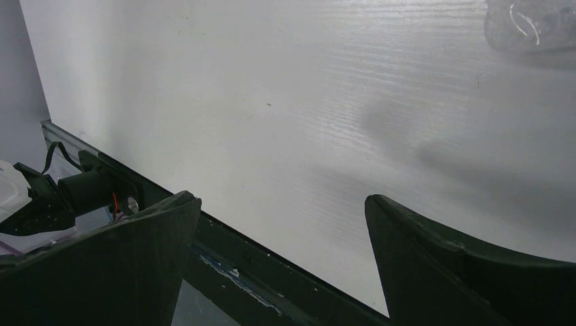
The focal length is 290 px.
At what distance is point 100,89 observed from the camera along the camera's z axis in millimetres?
417

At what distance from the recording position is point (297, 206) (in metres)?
0.25

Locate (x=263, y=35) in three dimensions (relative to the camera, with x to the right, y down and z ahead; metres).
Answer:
(-0.017, -0.096, 0.223)

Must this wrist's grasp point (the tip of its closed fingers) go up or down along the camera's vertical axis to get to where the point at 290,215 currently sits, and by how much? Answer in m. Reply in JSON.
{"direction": "down", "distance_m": 0.030}

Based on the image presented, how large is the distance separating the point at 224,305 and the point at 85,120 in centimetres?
37.3

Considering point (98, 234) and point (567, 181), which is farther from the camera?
point (567, 181)

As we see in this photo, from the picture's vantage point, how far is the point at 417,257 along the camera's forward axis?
9.4 cm

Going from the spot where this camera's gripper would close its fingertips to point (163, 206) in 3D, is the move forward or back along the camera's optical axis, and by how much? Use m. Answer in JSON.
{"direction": "back", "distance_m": 0.034}

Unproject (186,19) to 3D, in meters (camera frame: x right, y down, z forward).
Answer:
(-0.092, -0.132, 0.269)

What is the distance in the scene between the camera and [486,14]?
0.465ft

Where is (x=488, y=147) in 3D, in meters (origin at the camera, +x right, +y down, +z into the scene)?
(0.110, -0.008, 0.157)

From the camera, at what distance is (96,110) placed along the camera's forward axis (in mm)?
446

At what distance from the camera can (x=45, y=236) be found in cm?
67.1

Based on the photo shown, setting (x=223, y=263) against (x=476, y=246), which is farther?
(x=223, y=263)

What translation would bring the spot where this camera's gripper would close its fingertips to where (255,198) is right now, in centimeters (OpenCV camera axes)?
(-2.7, 1.7, 13.4)

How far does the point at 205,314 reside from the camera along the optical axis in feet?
1.37

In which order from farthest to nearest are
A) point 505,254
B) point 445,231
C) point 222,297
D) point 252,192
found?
point 222,297 > point 252,192 > point 445,231 > point 505,254

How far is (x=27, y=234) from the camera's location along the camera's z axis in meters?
0.39

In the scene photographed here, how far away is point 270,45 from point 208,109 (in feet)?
0.33

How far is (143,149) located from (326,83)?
289 millimetres

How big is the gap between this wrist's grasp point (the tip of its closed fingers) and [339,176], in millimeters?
82

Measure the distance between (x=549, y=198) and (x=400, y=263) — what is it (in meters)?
0.10

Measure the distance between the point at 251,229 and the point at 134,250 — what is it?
0.22m

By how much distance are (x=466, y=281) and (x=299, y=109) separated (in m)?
0.17

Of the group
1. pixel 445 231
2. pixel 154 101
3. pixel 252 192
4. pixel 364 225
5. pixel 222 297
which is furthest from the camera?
pixel 222 297

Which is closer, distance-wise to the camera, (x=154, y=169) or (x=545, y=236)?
(x=545, y=236)

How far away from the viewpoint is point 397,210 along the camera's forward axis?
11.4cm
